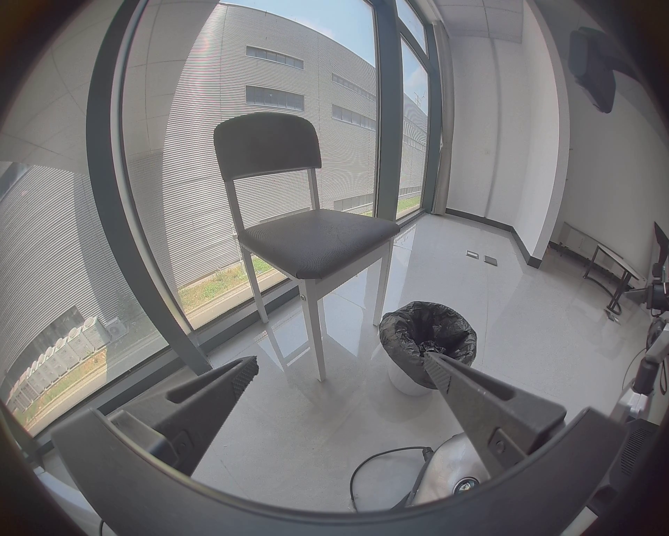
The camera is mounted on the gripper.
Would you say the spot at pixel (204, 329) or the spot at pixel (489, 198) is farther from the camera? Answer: the spot at pixel (489, 198)
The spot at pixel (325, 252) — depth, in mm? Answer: 358 millimeters
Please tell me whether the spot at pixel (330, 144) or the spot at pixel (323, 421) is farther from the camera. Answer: the spot at pixel (330, 144)
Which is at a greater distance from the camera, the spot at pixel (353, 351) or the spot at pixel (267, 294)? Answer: the spot at pixel (267, 294)
